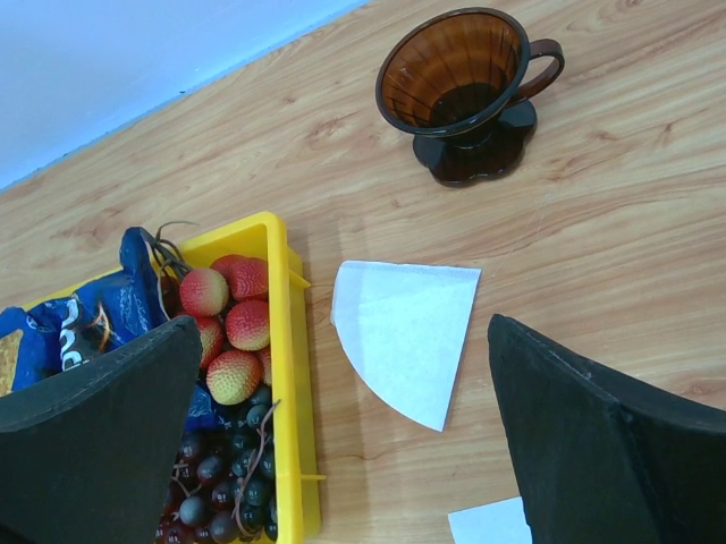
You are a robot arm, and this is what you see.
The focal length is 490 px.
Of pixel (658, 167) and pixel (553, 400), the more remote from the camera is pixel (658, 167).
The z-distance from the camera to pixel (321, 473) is 349 mm.
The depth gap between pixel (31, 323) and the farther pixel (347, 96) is 101 mm.
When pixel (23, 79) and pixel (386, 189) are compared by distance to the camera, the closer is pixel (386, 189).
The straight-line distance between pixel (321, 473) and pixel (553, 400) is 281 mm.
